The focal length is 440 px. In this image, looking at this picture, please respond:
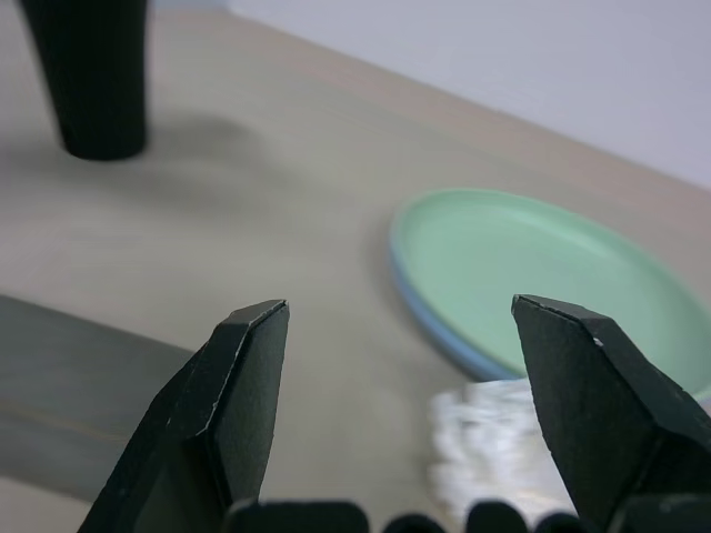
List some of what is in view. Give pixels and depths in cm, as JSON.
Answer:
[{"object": "small white lumpy wad", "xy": [489, 449], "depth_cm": 14.7}]

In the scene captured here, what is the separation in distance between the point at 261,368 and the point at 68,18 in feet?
0.86

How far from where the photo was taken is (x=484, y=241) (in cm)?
31.5

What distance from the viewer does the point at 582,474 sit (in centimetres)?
7.3

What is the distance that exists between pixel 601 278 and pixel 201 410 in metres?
0.32

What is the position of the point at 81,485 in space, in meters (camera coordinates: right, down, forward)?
(-0.086, 0.070, 0.139)

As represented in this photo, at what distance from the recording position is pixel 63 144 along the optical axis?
296mm

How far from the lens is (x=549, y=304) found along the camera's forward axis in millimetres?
89

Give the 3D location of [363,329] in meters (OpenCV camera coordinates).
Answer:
(0.007, 0.031, 0.225)

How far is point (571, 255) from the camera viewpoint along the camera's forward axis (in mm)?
324

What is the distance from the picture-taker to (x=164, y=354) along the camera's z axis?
0.18 metres

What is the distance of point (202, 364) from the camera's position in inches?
2.75

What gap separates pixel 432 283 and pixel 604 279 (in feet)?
0.46

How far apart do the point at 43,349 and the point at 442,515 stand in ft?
0.55

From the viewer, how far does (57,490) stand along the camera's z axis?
0.14m

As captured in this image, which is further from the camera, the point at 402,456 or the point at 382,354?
the point at 382,354

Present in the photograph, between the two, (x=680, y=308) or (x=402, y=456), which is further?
(x=680, y=308)

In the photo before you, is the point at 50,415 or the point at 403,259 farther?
the point at 403,259
